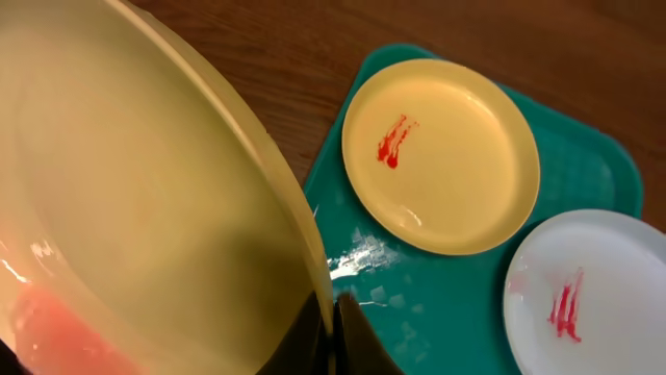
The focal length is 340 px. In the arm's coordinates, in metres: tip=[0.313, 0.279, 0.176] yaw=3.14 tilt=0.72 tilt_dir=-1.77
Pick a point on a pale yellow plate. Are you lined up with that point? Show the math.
Pale yellow plate: pixel (440, 154)
Where the gripper would land, going straight down: (292, 292)
Gap right in the picture ≈ 0.136 m
Gap up in the picture ≈ 0.125 m
Picture right, in the arm's axes = (cos(yaw), sin(yaw)) = (cos(3.14), sin(3.14)) = (-1.000, 0.002)
Picture up, in the arm's axes = (-sin(yaw), cos(yaw)) = (-0.002, -1.000)
Move = gap right × picture right + gap up × picture up = 0.136 × (-1.000, 0.002) + 0.125 × (-0.002, -1.000) = (-0.136, -0.125) m
Goal = tip + move = (0.313, 0.279) + (-0.136, -0.125) = (0.177, 0.154) m
Length of the move = √((-0.136)² + (-0.125)²) = 0.185 m
Lined up (within 0.02 m)? 0.185 ≥ 0.02, so no
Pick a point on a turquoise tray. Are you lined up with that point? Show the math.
Turquoise tray: pixel (429, 295)
Where the gripper would land, going straight down: (292, 292)
Gap right in the picture ≈ 0.115 m
Gap up in the picture ≈ -0.002 m
Picture right, in the arm's axes = (cos(yaw), sin(yaw)) = (cos(3.14), sin(3.14)) = (-1.000, 0.002)
Picture up, in the arm's axes = (-sin(yaw), cos(yaw)) = (-0.002, -1.000)
Move = gap right × picture right + gap up × picture up = 0.115 × (-1.000, 0.002) + (-0.002) × (-0.002, -1.000) = (-0.115, 0.002) m
Goal = tip + move = (0.313, 0.279) + (-0.115, 0.002) = (0.198, 0.281) m
Length of the move = √((-0.115)² + 0.002²) = 0.115 m
Lined up (within 0.02 m)? 0.115 ≥ 0.02, so no
